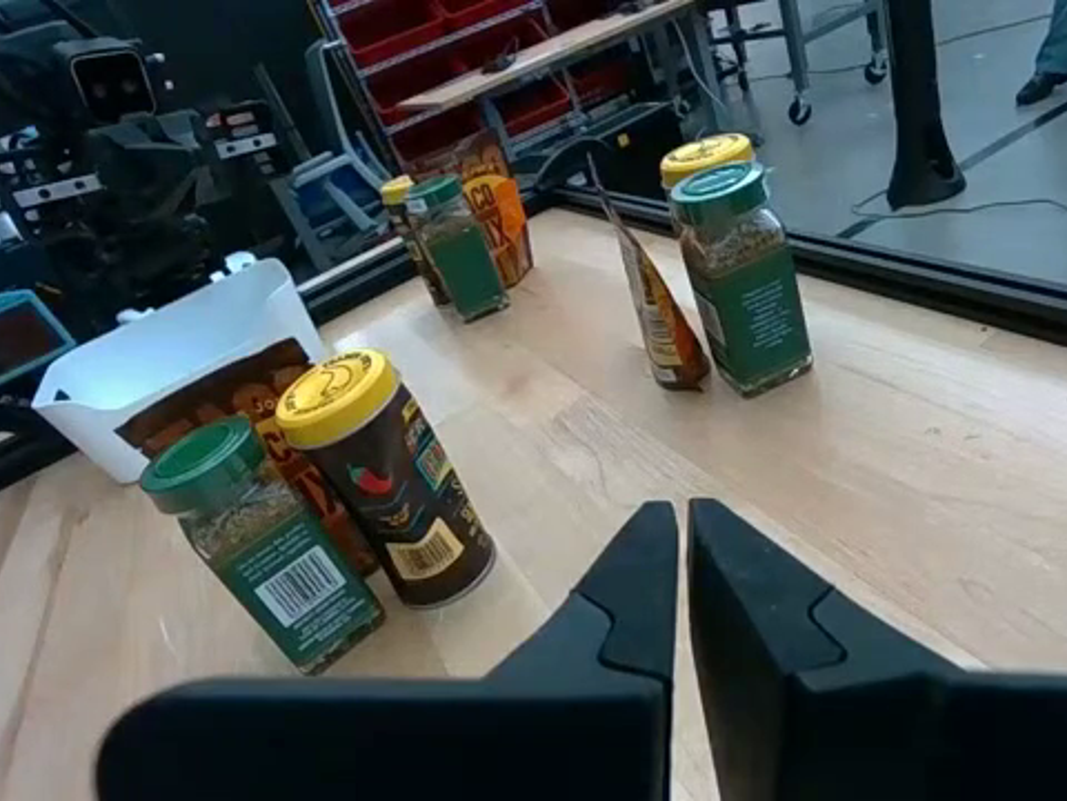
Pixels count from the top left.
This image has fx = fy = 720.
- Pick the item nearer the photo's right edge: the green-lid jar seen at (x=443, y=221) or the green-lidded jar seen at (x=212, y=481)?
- the green-lid jar
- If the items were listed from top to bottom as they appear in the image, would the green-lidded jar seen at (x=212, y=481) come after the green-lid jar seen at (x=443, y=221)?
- yes
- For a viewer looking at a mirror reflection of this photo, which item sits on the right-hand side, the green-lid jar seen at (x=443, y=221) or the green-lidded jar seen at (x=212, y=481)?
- the green-lidded jar
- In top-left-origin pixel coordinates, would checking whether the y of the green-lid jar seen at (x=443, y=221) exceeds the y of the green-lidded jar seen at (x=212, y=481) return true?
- no
